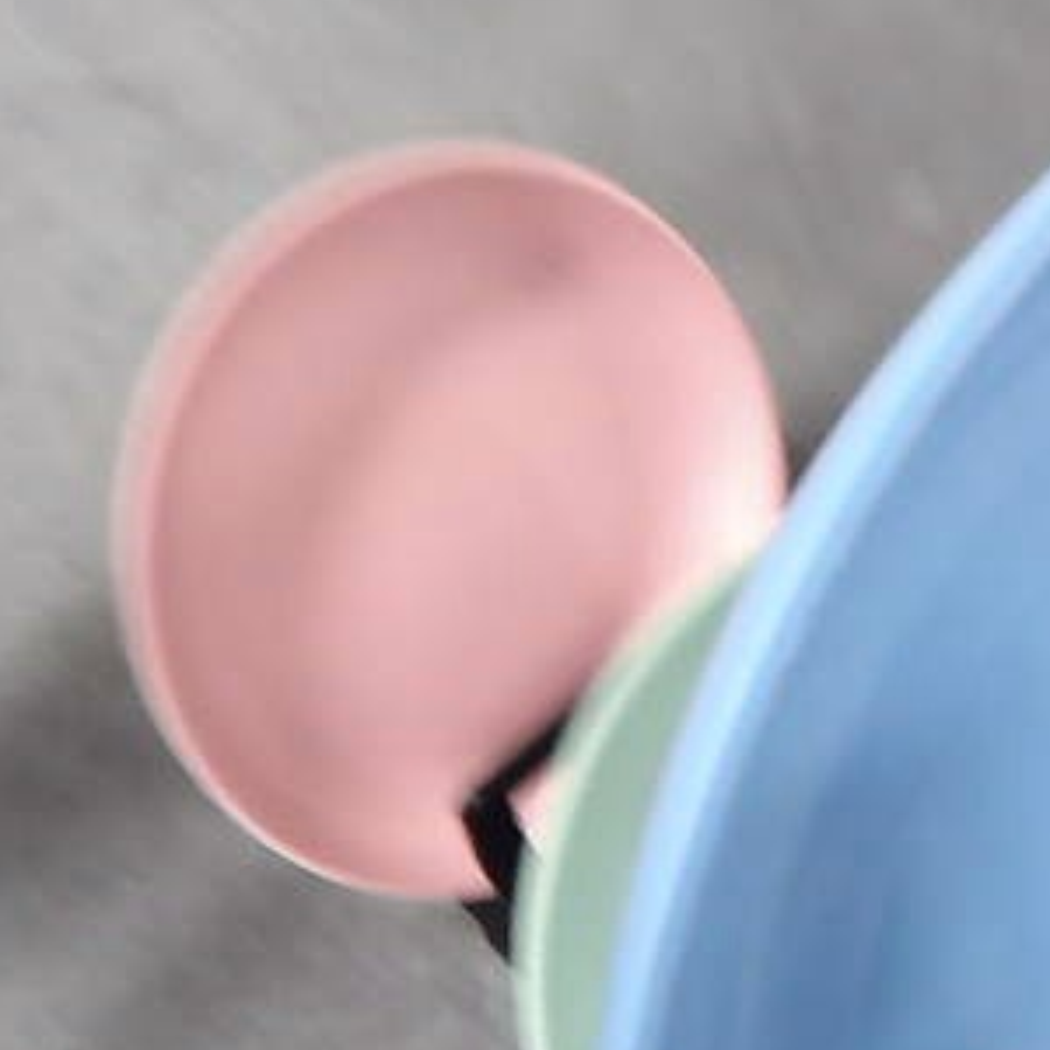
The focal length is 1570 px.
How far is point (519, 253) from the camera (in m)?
0.42
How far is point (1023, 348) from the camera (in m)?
0.13
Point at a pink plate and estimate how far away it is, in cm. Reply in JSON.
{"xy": [453, 421], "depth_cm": 43.9}
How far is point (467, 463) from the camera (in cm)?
44.5
